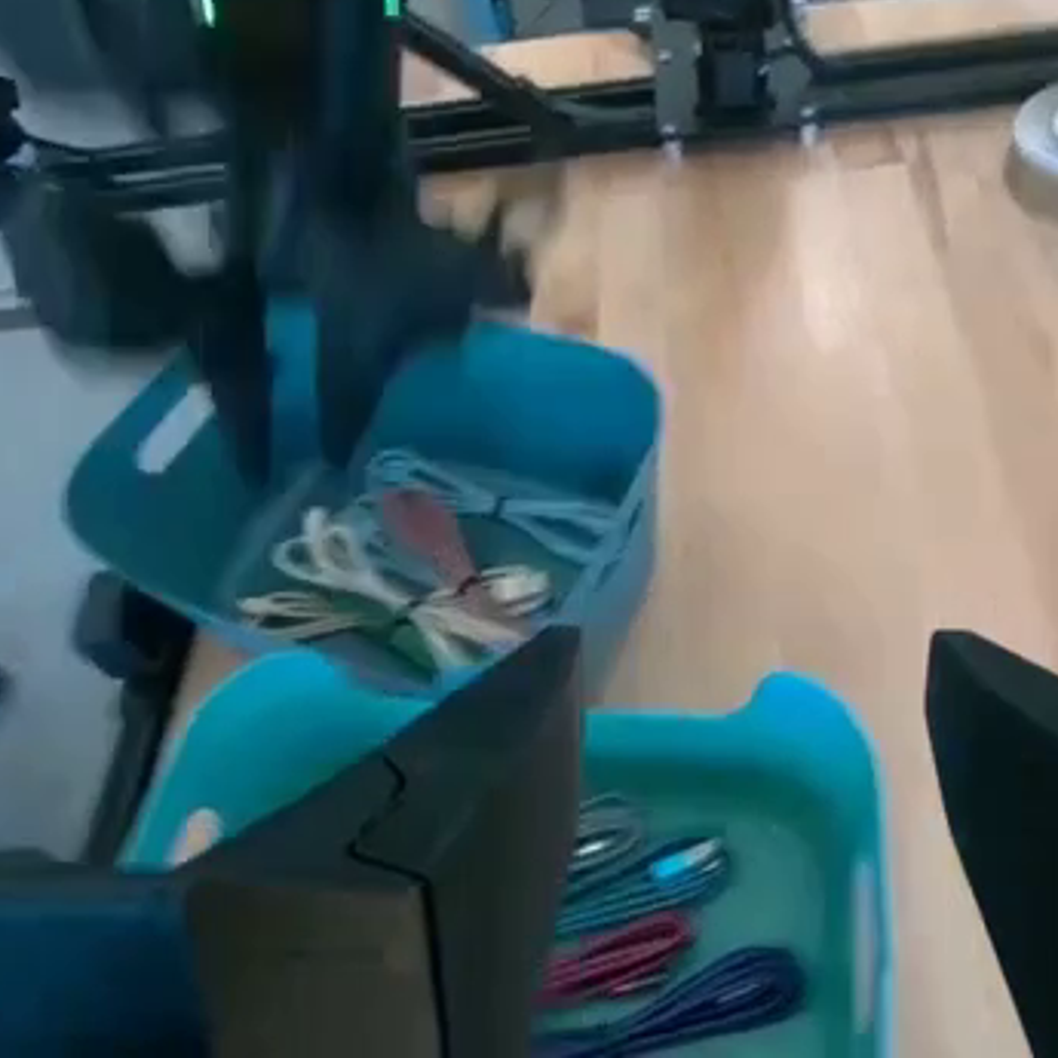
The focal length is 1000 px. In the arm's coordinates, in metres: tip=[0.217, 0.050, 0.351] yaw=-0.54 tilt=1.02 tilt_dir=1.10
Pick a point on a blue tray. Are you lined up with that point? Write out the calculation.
Blue tray: pixel (755, 771)
Going straight down, the gripper lands: below the image
Offset right in the image ≈ -0.013 m
Offset up in the image ≈ 0.127 m
Image right, in the arm's axes = (cos(yaw), sin(yaw)) = (cos(-0.54), sin(-0.54)) = (0.858, -0.514)
Image up, in the arm's axes = (-sin(yaw), cos(yaw)) = (0.514, 0.858)
Move = offset right × image right + offset up × image up = -0.013 × (0.858, -0.514) + 0.127 × (0.514, 0.858) = (0.054, 0.116) m
Goal = tip + move = (0.217, 0.050) + (0.054, 0.116) = (0.271, 0.166) m
Length of the move = √(0.054² + 0.116²) = 0.128 m
Lined up (within 0.02 m)? 0.128 ≥ 0.02, so no
